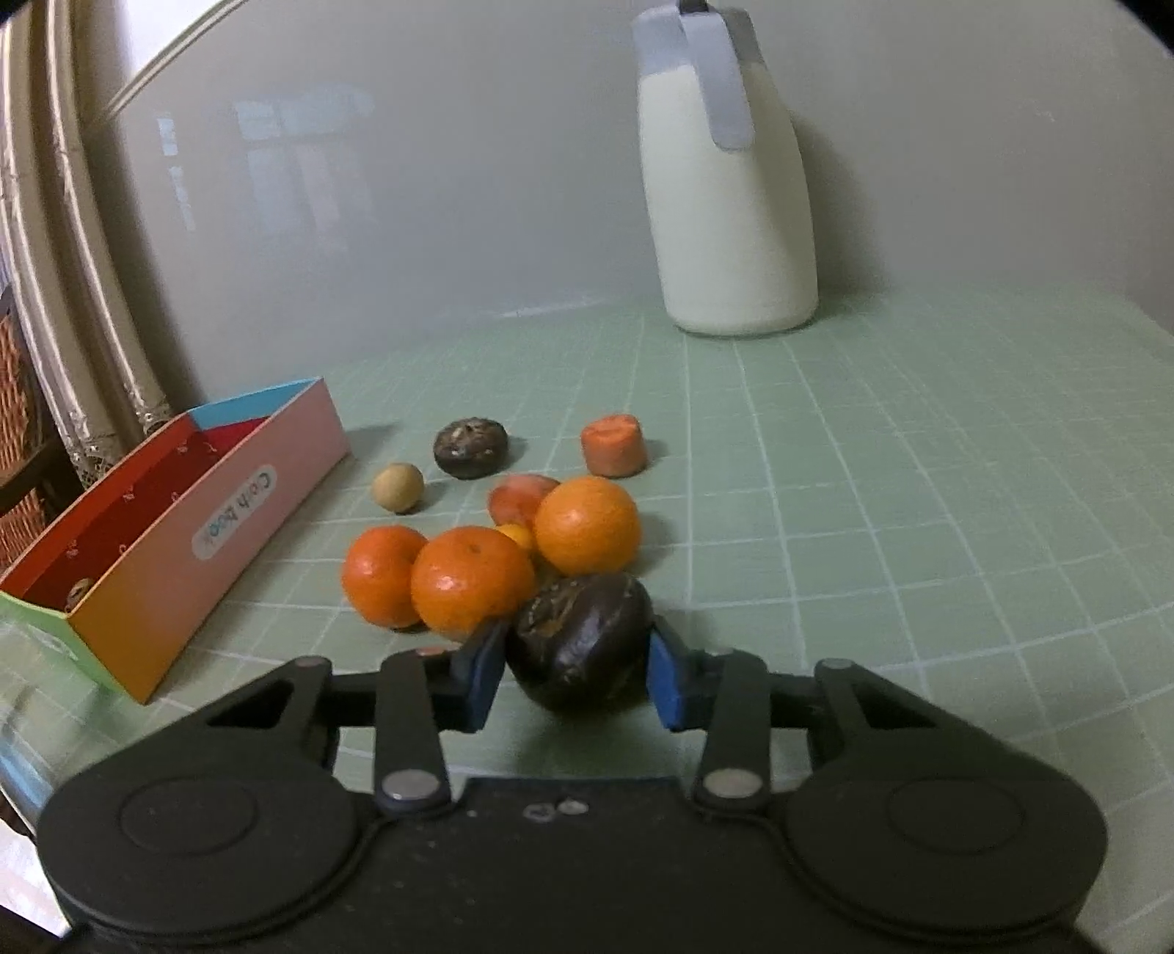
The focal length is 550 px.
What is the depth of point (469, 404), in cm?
38.9
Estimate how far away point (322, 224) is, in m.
0.527
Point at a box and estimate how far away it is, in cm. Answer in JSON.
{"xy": [177, 521], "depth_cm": 21.8}
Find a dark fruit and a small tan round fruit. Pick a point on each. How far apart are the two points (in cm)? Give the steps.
Dark fruit: at (470, 448), depth ≈ 28.5 cm
Small tan round fruit: at (397, 488), depth ≈ 26.8 cm
Gap in the image plane ≈ 4.1 cm
Depth gap = 28.5 − 26.8 = 1.7 cm
Straight-line distance = √(gap in the image plane² + depth gap²) = √(4.1² + 1.7²) = 4.4 cm
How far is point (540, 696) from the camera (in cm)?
12.2
